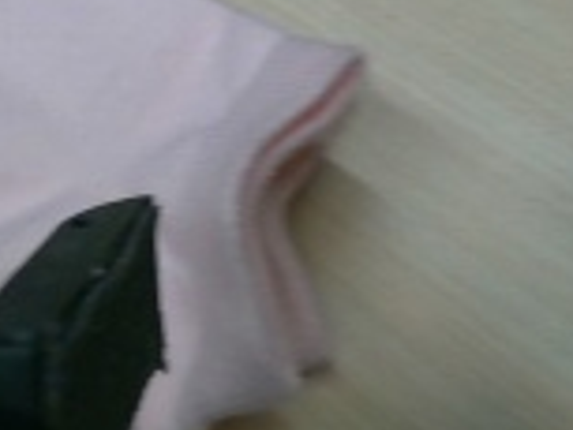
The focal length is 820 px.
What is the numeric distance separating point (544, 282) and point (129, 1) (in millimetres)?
104

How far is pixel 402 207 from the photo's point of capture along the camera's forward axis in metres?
0.15

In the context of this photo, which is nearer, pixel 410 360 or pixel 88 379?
pixel 88 379

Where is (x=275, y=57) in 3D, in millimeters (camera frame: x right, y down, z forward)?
(-2, -30, 157)

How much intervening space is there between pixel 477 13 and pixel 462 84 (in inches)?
0.67

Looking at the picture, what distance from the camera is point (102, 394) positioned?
0.253ft

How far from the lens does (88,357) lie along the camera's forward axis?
73 millimetres

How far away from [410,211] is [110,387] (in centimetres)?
8.0

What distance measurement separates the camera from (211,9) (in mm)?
170

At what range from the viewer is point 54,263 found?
0.08 metres

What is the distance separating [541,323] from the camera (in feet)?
0.44

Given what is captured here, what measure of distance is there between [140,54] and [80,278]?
0.330ft

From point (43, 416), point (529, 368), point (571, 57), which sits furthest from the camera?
point (571, 57)

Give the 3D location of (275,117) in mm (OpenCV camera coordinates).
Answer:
(-2, -17, 145)

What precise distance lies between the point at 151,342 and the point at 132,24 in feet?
0.32

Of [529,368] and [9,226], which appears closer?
[529,368]

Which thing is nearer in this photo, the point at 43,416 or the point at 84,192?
the point at 43,416

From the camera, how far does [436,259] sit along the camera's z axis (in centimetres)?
14.3

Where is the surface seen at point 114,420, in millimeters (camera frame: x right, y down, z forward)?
(-16, 20, 80)

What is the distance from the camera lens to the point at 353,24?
0.17m

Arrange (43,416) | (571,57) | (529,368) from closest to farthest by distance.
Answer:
(43,416) < (529,368) < (571,57)

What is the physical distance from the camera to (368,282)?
0.14 m
